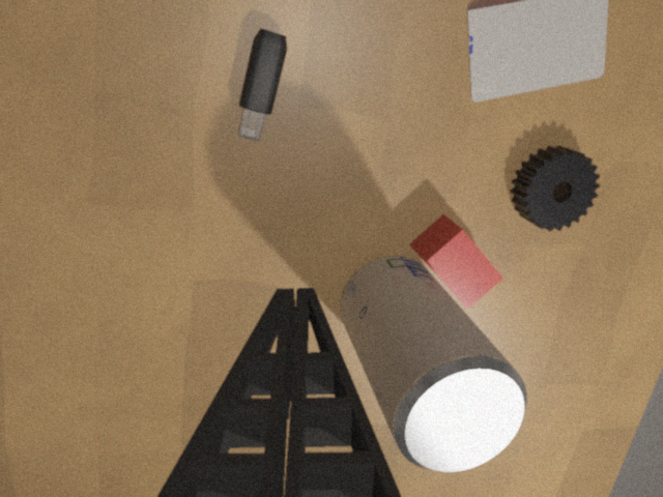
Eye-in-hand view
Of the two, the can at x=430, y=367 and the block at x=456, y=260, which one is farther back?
block
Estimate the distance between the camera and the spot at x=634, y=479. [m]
1.821
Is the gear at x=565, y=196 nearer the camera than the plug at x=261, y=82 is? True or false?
False
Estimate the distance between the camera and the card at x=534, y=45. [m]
0.308
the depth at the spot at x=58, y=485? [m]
0.358
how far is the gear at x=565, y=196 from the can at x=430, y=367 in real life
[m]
0.168
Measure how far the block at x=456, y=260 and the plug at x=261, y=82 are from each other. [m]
0.151
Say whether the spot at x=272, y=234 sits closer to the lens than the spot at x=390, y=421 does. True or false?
False
